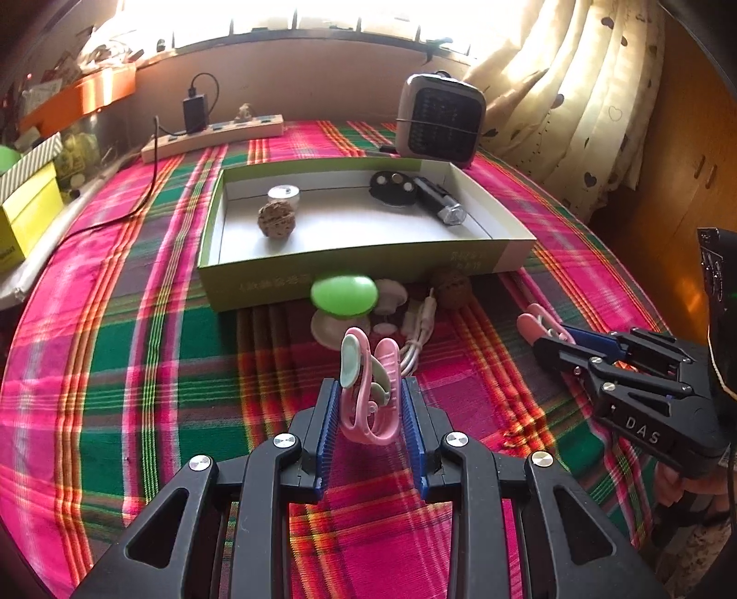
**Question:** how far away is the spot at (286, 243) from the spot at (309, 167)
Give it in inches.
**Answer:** 3.7

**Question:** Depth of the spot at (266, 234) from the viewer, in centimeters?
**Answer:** 19.0

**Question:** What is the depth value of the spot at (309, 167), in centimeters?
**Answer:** 23.7

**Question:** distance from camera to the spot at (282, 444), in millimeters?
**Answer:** 75

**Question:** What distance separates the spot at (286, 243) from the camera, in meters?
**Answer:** 0.200

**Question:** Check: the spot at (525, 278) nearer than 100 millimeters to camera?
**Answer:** no

